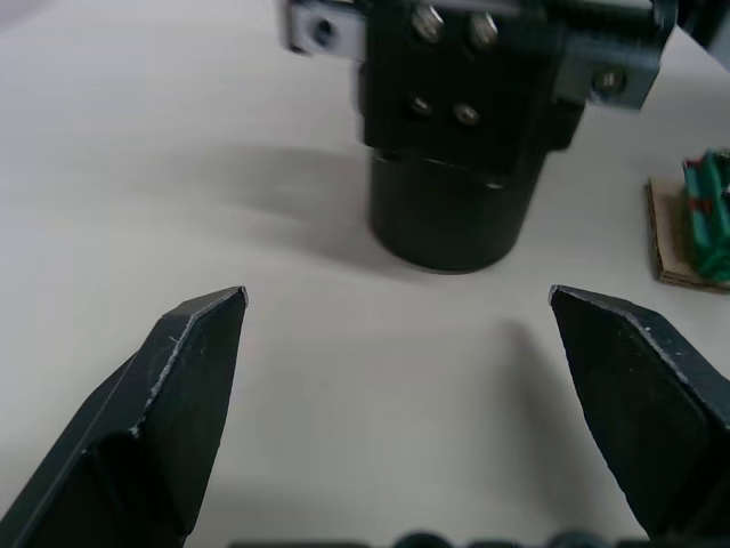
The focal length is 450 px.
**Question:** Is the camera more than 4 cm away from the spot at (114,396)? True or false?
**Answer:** true

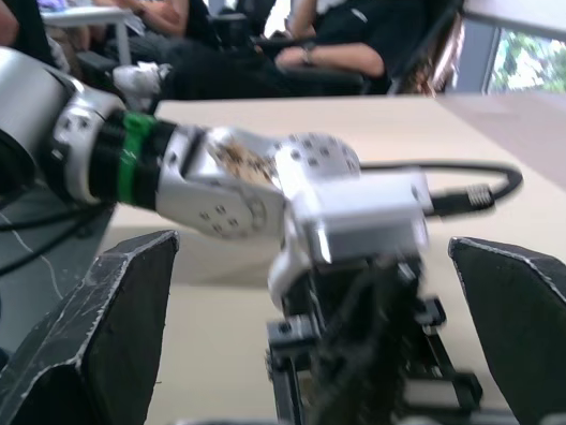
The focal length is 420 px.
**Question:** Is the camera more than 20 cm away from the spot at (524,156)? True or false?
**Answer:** true

